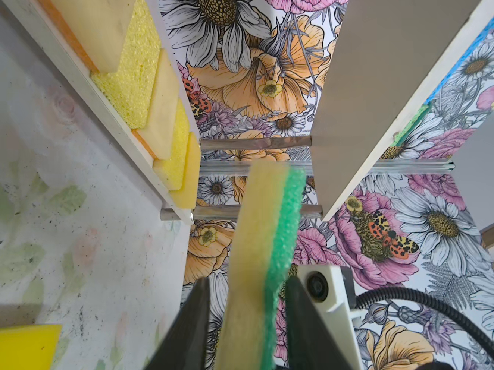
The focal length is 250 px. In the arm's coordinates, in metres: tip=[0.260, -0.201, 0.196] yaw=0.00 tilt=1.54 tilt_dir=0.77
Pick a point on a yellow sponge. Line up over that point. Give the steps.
Yellow sponge: at (166, 167)
Going straight down, the gripper lands at: (234, 292)
Gap right in the picture ≈ 0.216 m (measured parallel to the ground, though from here the point appears left of the landing spot)
Gap up in the picture ≈ 0.098 m
Picture right, in the arm's axes = (cos(yaw), sin(yaw)) = (cos(0.00), sin(0.00)) = (1.000, 0.000)
Picture up, in the arm's axes = (-sin(yaw), cos(yaw)) = (0.000, 1.000)
Move = gap right * picture right + gap up * picture up = 0.216 * (1.000, 0.000) + 0.098 * (0.000, 1.000) = (0.216, 0.098) m
Target = tip + move = (0.260, -0.201) + (0.216, 0.098) = (0.476, -0.103) m
Length of the move = sqrt(0.216^2 + 0.098^2) = 0.237 m
Already lined up (within 0.02 m)? 0.237 >= 0.02, so no
